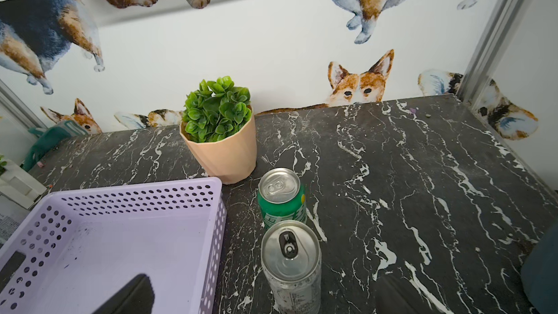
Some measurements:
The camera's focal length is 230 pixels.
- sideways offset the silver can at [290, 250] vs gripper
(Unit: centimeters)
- That's 2.2 centimeters right.
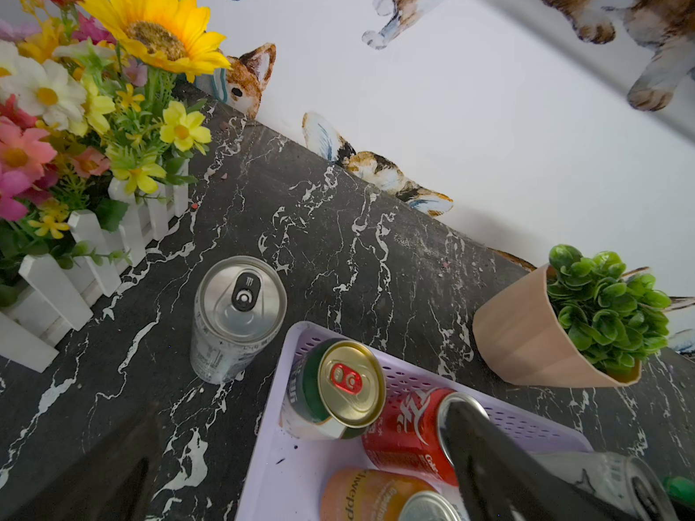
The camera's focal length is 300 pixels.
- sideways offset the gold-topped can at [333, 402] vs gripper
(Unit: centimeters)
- That's 1.7 centimeters right.
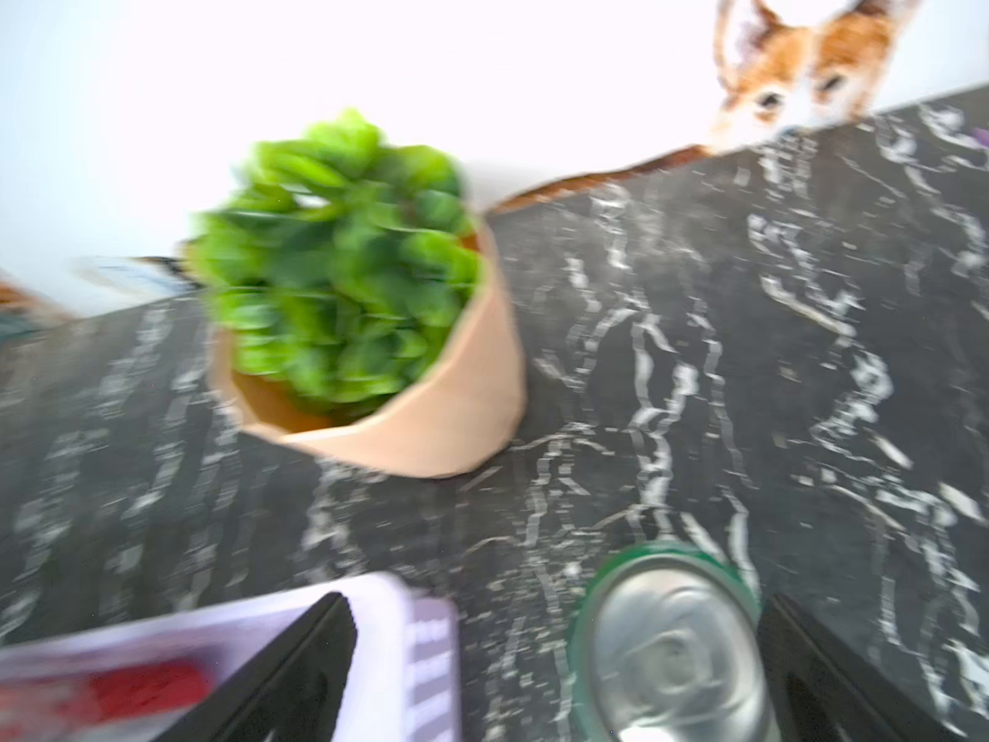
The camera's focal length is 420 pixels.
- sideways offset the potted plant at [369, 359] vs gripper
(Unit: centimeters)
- That's 7.8 centimeters left.
